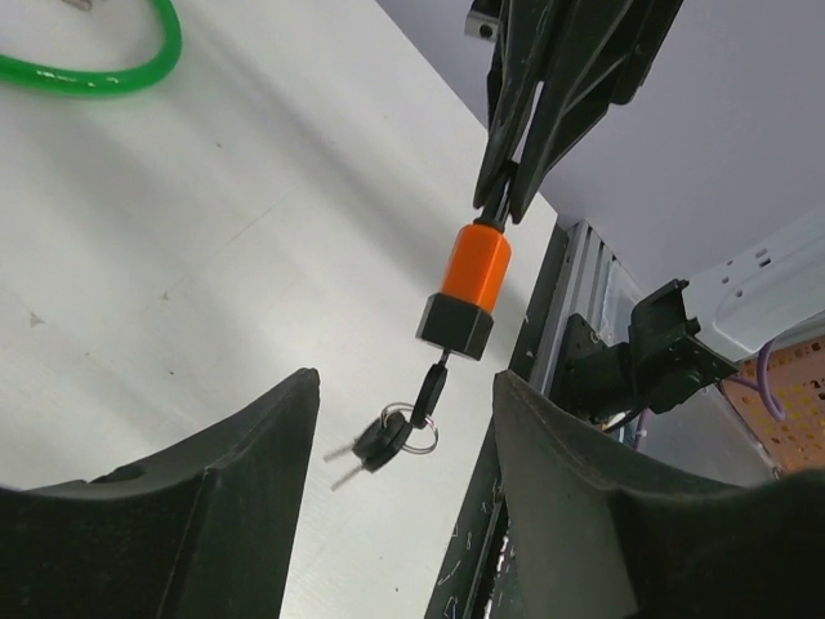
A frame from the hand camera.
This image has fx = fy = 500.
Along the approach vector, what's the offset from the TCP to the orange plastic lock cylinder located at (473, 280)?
3.0 centimetres.

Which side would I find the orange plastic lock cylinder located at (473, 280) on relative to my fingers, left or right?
Right.

